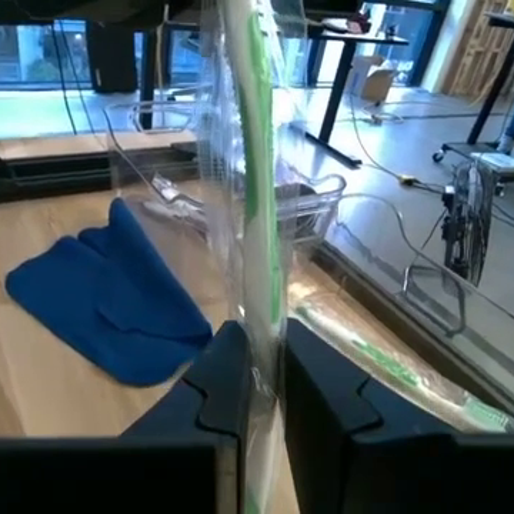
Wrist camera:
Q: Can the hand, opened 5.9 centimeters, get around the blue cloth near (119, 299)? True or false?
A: False
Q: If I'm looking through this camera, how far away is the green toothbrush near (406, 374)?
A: Approx. 378 millimeters
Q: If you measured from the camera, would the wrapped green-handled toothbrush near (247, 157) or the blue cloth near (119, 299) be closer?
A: The wrapped green-handled toothbrush
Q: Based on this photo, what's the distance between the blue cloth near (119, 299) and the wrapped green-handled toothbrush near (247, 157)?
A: Approx. 330 millimeters
